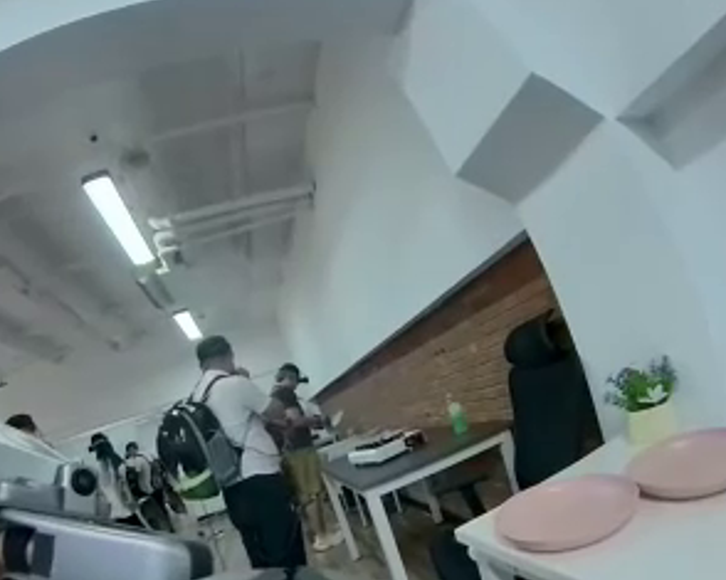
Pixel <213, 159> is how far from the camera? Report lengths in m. roughly 2.761 m
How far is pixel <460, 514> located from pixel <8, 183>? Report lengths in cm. roughly 406.1 cm
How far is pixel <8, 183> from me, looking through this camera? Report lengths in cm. roughly 206.3 cm
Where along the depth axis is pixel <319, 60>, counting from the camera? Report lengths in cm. roughly 228.6 cm
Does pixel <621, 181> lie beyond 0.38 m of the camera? yes
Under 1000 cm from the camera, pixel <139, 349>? yes
